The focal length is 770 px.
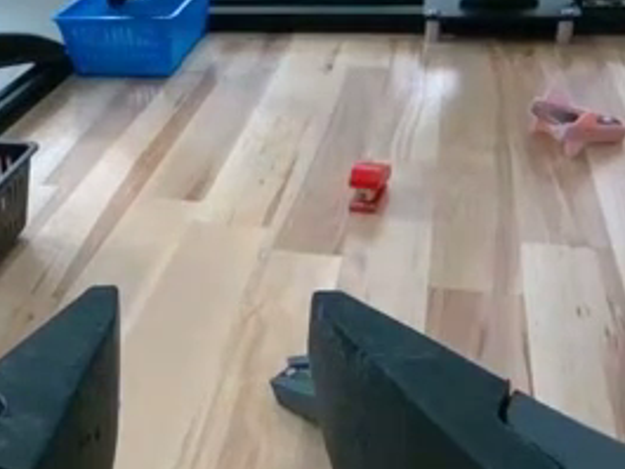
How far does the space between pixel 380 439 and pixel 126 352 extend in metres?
0.285

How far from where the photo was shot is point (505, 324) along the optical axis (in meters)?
0.378

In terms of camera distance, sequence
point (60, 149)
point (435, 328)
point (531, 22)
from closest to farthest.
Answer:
point (435, 328), point (60, 149), point (531, 22)

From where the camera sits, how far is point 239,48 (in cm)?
72.1

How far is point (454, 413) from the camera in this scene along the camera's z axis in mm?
74

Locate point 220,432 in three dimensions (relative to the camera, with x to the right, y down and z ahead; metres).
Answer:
(-0.038, 0.080, 0.312)

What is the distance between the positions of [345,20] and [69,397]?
71.8 cm

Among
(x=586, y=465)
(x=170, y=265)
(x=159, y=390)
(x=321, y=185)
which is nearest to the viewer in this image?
(x=586, y=465)

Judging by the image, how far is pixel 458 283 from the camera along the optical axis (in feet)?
1.327

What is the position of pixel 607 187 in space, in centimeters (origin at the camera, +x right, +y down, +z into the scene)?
(16.7, -2.8, 48.9)

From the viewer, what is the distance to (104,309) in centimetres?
9.4

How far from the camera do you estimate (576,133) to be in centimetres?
53.4

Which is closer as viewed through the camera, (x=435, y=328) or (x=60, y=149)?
(x=435, y=328)

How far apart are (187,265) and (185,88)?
0.263 meters

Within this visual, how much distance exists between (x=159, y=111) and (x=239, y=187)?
142 mm

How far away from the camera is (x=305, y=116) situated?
1.910 ft

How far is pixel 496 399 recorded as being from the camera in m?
0.077

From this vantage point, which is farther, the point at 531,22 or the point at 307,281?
the point at 531,22

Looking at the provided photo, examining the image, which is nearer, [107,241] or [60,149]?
[107,241]

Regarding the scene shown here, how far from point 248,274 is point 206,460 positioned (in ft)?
0.415

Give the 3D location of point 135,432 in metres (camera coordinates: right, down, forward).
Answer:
(-0.073, 0.082, 0.311)

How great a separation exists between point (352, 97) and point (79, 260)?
0.926ft

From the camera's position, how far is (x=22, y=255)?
1.370 feet
